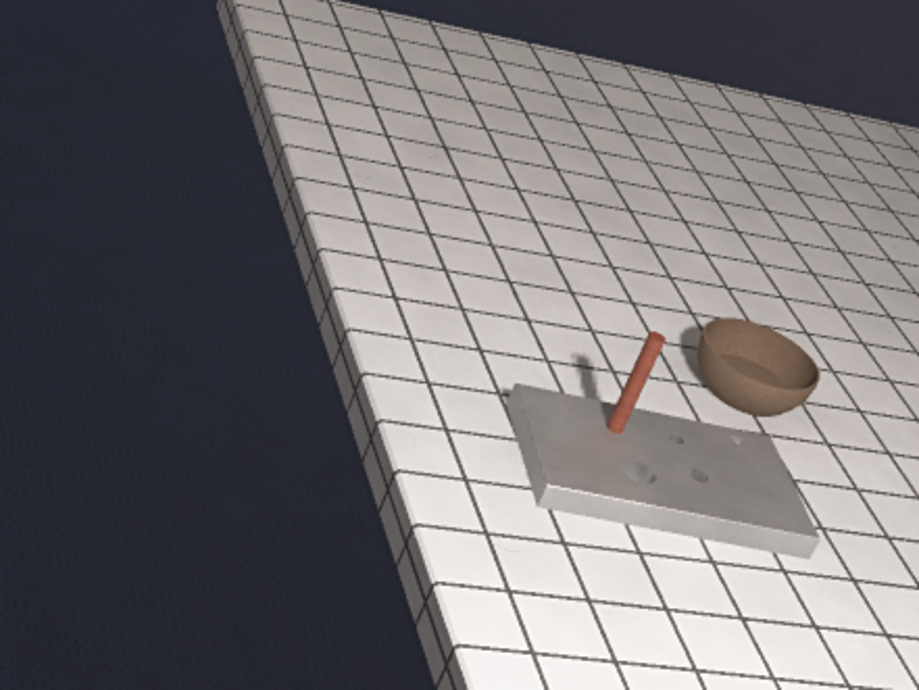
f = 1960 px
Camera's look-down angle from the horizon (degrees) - 29 degrees
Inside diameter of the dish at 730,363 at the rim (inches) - 2.9 inches
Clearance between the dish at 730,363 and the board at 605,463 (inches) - 1.3 inches
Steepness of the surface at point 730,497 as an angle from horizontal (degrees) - 0 degrees
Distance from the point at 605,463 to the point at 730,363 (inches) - 7.8 inches
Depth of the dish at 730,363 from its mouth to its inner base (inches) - 0.9 inches
